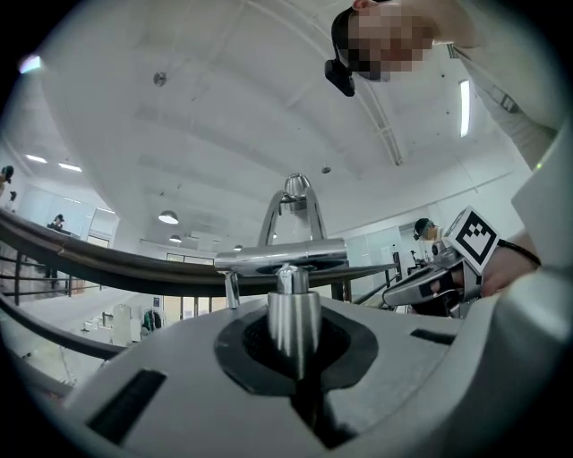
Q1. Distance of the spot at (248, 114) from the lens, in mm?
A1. About 2138 millimetres.

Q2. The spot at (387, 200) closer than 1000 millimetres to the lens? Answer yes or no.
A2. no

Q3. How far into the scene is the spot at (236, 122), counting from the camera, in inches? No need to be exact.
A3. 89 inches or so.

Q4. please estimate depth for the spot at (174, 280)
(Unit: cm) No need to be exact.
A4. About 24 centimetres from the camera.

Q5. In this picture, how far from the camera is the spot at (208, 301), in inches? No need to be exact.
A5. Around 260 inches.

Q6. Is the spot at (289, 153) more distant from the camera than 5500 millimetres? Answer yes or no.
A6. no

